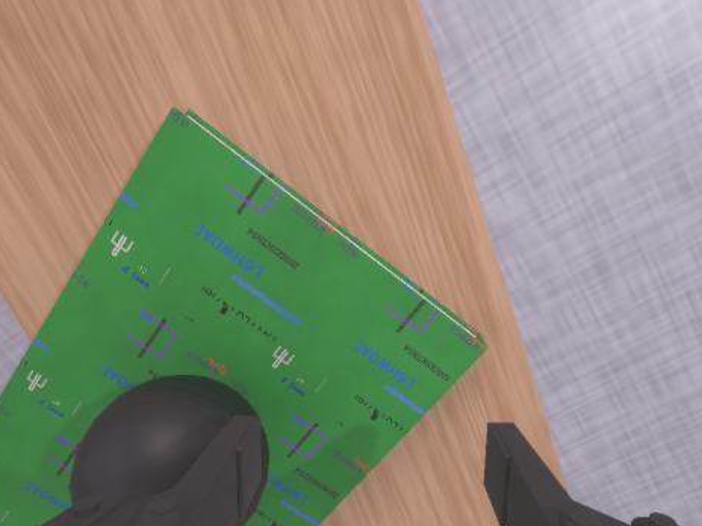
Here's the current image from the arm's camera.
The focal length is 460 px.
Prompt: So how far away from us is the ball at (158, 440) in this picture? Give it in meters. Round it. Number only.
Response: 0.14

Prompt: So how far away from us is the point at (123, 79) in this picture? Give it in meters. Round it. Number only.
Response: 0.19

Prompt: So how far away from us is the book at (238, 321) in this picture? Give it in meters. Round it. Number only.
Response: 0.19

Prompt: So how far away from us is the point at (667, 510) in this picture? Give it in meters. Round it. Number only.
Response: 0.21

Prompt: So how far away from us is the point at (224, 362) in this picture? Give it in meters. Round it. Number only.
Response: 0.20

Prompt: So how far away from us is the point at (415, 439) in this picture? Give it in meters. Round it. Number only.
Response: 0.21

